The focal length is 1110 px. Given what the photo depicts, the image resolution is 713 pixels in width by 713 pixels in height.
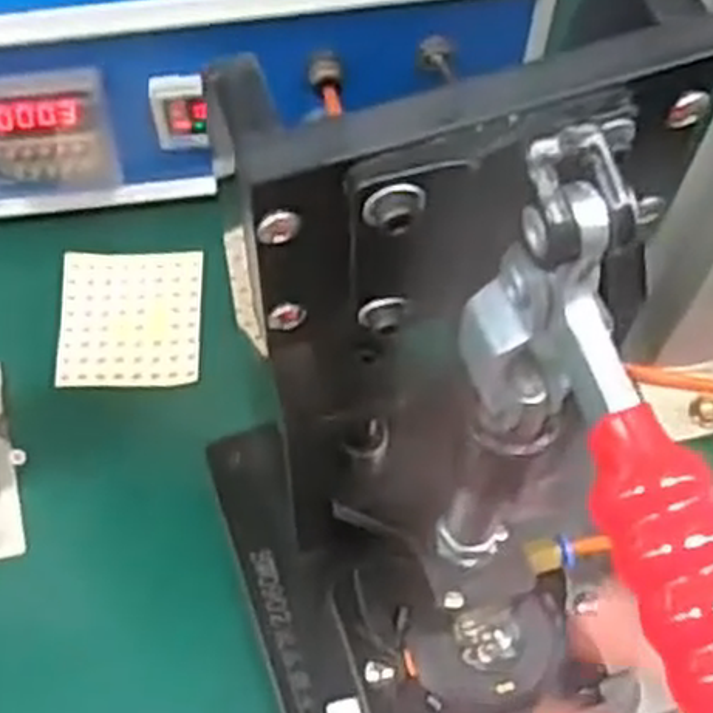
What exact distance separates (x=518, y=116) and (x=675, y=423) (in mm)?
234

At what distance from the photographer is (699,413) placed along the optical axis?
415mm

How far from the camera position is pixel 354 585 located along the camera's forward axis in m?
0.357

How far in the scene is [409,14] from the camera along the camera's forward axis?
0.386m

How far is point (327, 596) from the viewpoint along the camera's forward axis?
358 millimetres

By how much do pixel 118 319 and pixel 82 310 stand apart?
0.015 m

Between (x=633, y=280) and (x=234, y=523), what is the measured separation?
0.548 ft

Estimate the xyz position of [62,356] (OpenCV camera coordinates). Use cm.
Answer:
(-11.4, 0.0, 42.5)

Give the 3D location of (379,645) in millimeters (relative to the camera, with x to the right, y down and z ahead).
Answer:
(7, 91, 348)

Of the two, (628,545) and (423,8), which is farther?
(423,8)

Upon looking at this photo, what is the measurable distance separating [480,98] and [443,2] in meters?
0.188

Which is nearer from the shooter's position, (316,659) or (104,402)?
(316,659)

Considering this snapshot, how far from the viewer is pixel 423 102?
0.208m

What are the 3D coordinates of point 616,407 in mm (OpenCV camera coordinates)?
(43, 9, 188)

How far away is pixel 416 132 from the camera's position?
20.5cm

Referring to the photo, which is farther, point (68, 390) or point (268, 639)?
point (68, 390)

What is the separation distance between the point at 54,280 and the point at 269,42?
131 mm

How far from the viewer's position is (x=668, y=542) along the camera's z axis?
0.182m

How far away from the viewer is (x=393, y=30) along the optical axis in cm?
38.8

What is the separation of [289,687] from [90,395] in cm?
14.1

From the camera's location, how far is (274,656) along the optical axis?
0.355 meters

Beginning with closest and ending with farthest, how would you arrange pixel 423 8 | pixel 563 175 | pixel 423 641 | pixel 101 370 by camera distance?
pixel 563 175
pixel 423 641
pixel 423 8
pixel 101 370

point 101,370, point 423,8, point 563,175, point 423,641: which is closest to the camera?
point 563,175
